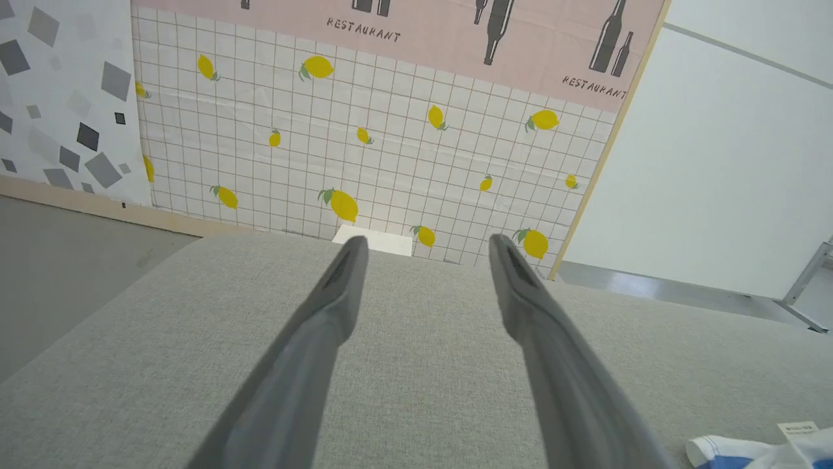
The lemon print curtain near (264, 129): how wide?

45.6 cm

